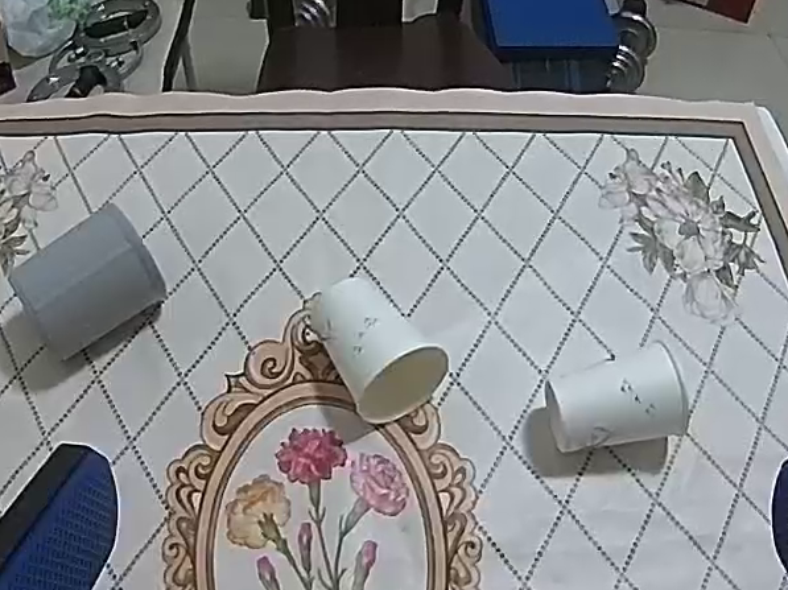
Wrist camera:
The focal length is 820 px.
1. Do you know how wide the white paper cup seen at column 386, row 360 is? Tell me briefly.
Probably around 5.9 centimeters.
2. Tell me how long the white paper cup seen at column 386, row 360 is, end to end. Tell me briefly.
10.2 centimeters.
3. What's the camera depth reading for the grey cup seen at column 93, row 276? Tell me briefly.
Roughly 54.5 centimeters from the viewpoint.
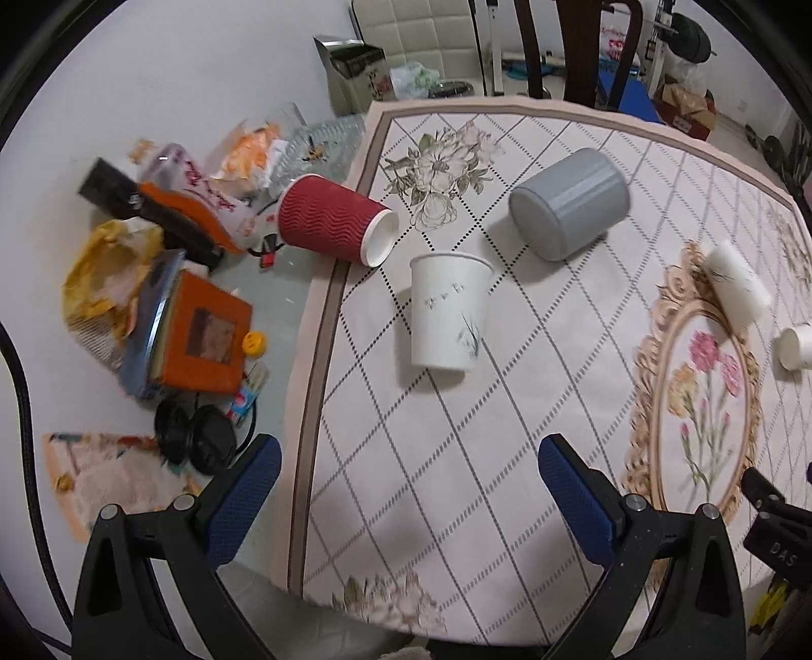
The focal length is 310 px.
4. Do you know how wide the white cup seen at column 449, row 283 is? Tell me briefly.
Probably around 5.9 centimeters.
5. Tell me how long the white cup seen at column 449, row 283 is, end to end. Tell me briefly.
8.9 centimeters.
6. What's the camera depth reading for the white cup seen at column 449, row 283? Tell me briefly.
Roughly 23.0 centimeters from the viewpoint.
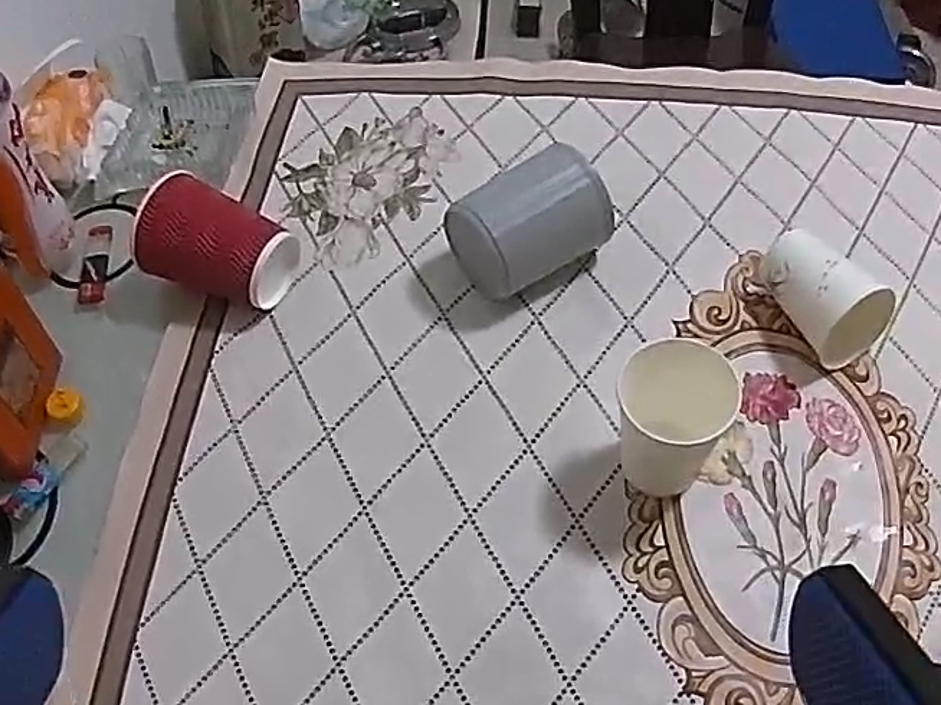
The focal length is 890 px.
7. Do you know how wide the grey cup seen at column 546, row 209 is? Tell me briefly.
Probably around 8.0 centimeters.
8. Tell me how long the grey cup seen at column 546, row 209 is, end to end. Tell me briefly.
11.9 centimeters.
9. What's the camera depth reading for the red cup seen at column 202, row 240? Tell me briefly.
Roughly 63.1 centimeters from the viewpoint.
